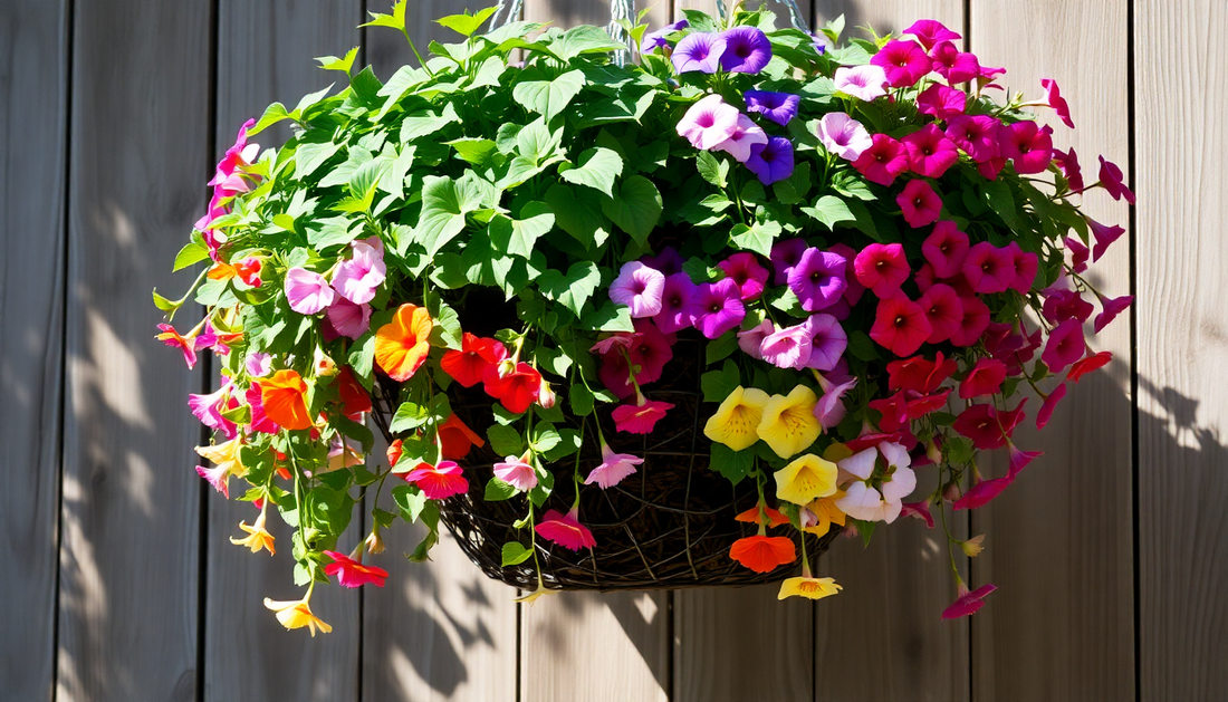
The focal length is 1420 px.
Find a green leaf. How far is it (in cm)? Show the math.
Location: (548, 93)
Edges: (512, 97), (584, 86)
Apparent span = √((584 - 512)² + (97 - 86)²) = 73 px
Physical span ≈ 5.3 cm
Distance = focal length × physical span / apparent span = 1420 × 5.3 / 73 = 103.1 cm
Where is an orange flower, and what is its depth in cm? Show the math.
Location: (404, 343)
Edges: (392, 378), (416, 306)
Apparent span = √((416 - 392)² + (378 - 306)²) = 76 px
Physical span ≈ 5.5 cm
Distance = focal length × physical span / apparent span = 1420 × 5.5 / 76 = 102.8 cm
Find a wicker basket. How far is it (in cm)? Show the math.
Location: (630, 512)
Edges: (445, 501), (836, 530)
Apparent span = √((836 - 445)² + (530 - 501)²) = 392 px
Physical span ≈ 30.3 cm
Distance = focal length × physical span / apparent span = 1420 × 30.3 / 392 = 109.8 cm
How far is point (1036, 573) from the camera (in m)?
1.482
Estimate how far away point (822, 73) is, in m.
1.150
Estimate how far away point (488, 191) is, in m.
1.034
